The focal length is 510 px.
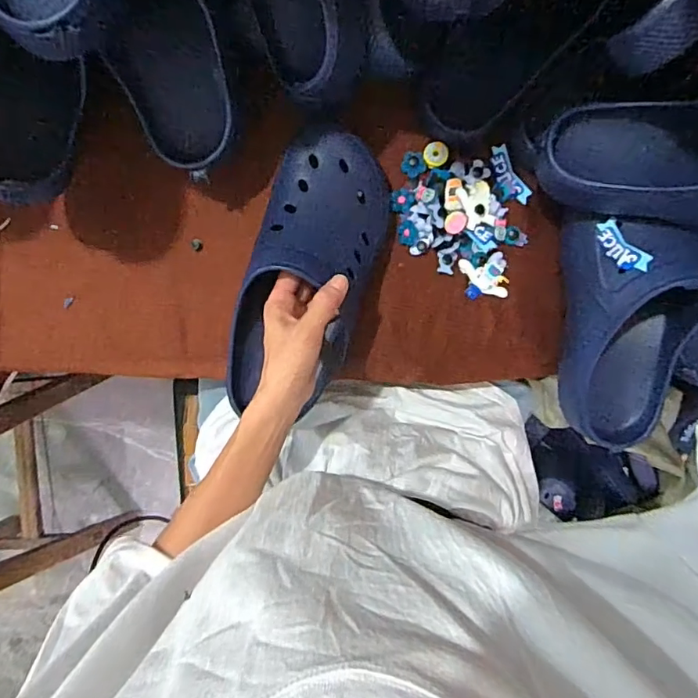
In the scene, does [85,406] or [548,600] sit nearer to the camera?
[548,600]

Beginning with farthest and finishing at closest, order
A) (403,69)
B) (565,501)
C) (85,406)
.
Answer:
(85,406) → (565,501) → (403,69)

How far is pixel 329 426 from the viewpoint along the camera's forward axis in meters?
0.564

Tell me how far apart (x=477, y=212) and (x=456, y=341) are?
133 millimetres

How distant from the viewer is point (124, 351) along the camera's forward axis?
0.552 metres

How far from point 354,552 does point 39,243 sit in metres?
0.455

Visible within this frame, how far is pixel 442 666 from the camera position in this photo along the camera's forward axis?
0.733 feet

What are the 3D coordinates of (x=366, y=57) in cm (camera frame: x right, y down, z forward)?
(1.4, -23.7, 41.2)

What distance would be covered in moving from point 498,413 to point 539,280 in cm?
17.6

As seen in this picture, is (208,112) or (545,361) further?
(545,361)

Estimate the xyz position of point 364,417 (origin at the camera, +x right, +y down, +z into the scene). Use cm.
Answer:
(1.7, 7.7, 56.8)

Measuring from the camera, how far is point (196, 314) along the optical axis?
53.7 cm

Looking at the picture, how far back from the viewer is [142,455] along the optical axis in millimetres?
1225

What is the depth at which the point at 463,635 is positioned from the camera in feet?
0.818

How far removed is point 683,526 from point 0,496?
1.470 meters

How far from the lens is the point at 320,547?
0.316m

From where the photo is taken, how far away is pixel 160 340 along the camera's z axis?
1.793 feet

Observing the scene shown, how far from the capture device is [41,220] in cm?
52.8

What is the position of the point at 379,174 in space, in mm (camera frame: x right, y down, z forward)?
(29, -169, 490)

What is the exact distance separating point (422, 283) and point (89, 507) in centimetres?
112.5

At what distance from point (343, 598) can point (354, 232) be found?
1.023ft

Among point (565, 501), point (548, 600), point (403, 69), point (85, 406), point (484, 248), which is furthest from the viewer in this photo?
point (85, 406)

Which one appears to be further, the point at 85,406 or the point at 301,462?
the point at 85,406
